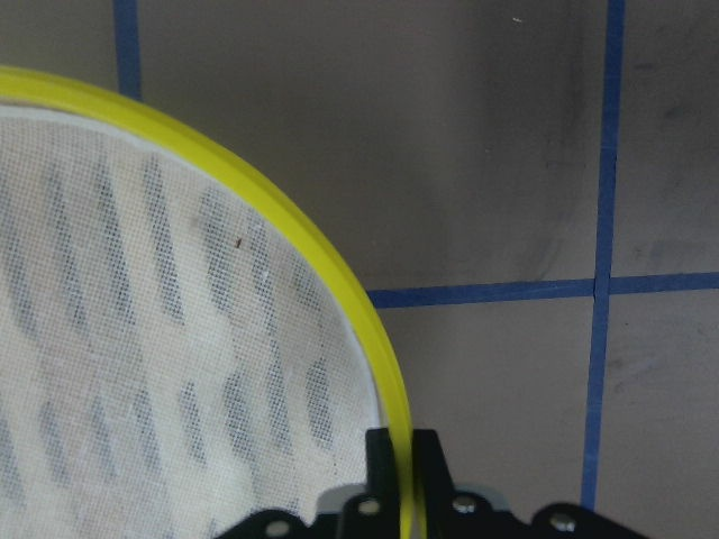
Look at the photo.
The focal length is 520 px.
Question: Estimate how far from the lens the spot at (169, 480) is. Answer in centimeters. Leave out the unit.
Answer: 17.2

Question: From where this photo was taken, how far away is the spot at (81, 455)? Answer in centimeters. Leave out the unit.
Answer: 16.8

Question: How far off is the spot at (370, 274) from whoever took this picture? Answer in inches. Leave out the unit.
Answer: 10.4

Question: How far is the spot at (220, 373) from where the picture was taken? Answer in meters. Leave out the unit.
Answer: 0.166

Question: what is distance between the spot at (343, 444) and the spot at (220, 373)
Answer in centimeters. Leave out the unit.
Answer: 4.5

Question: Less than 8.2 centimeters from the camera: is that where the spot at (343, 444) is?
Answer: No.

